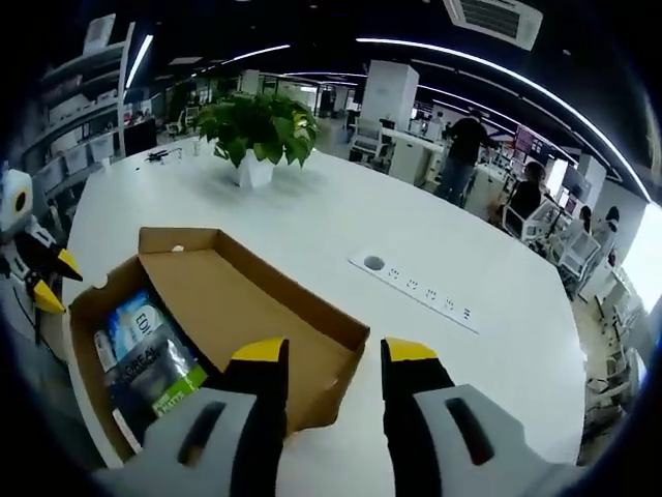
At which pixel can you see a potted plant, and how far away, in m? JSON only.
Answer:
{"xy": [259, 135], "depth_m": 0.494}

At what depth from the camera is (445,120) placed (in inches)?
189.17

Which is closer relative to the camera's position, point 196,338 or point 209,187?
point 196,338

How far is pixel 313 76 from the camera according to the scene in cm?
496.1

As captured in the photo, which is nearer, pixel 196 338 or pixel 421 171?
pixel 196 338

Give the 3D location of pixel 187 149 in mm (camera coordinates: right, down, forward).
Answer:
(-848, -561, 990)

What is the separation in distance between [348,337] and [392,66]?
19.509 ft

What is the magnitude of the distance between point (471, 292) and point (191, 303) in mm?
494

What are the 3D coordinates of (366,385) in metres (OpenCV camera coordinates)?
(0.044, 0.177, 0.230)

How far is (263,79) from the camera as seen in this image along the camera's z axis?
514.0 centimetres

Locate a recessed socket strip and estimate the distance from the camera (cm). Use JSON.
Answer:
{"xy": [419, 295], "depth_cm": 37.1}

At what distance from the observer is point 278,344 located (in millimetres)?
97

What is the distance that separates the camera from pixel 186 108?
412.2 centimetres

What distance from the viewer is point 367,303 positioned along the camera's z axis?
0.343 metres

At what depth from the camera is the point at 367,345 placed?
0.281 m

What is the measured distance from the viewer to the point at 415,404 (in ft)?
0.169

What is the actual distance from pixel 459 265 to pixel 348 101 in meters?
6.082

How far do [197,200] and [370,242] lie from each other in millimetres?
490
